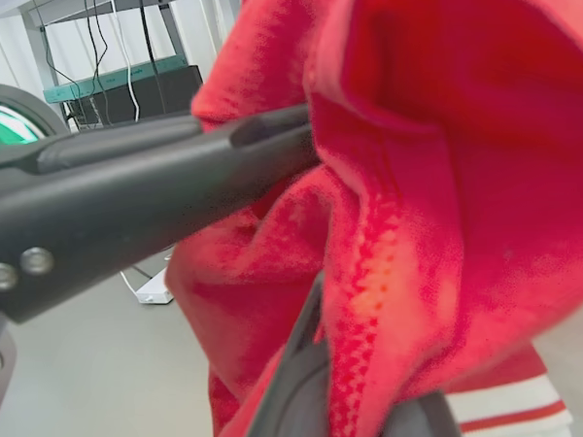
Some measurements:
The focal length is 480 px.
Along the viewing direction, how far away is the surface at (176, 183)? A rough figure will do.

98 millimetres

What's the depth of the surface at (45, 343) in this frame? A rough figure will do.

1253 millimetres

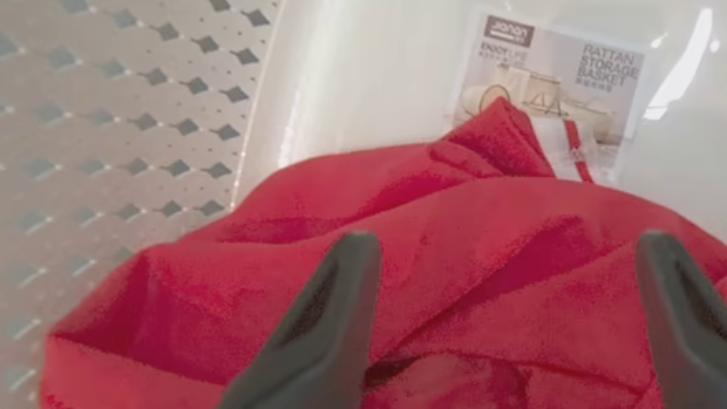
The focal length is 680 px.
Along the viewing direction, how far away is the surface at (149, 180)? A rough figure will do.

226 millimetres

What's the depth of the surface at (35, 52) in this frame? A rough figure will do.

180 millimetres

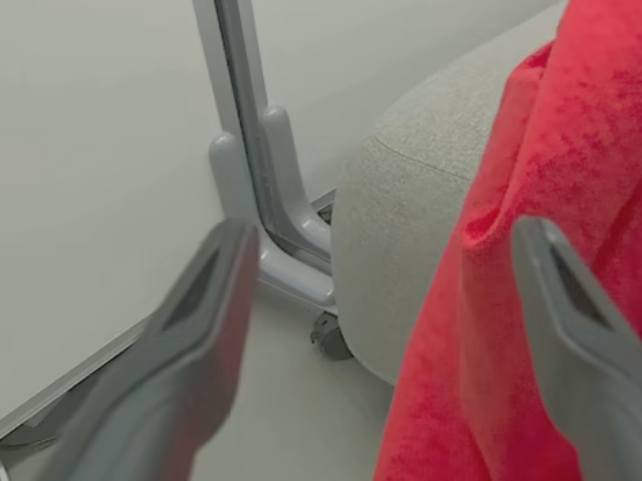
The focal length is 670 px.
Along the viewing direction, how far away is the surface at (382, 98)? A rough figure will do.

961 millimetres

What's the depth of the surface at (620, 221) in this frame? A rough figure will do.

129 millimetres

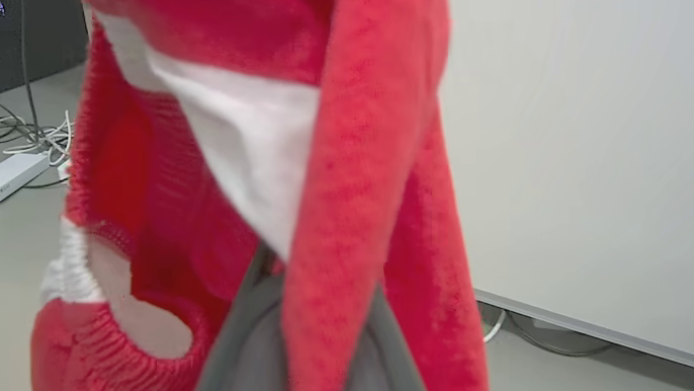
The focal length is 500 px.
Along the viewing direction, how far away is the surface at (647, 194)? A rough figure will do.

600 millimetres

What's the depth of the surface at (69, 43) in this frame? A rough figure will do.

2061 millimetres

